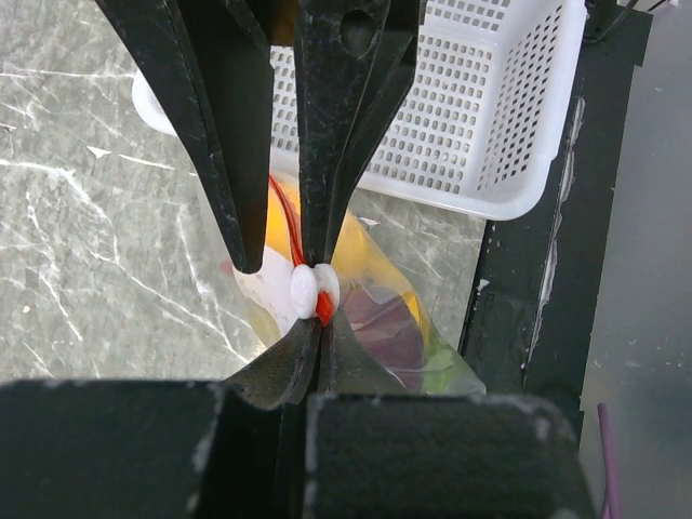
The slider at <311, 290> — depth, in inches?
Maybe 4.7 in.
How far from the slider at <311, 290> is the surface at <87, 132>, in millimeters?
Straight line: 452 mm.
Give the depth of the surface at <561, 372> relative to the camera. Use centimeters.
It's about 41.3 cm away.
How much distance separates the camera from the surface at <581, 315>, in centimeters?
Roughly 42.1 cm from the viewpoint.
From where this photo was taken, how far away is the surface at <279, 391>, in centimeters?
Depth: 7.4 cm.
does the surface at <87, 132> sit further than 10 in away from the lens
yes
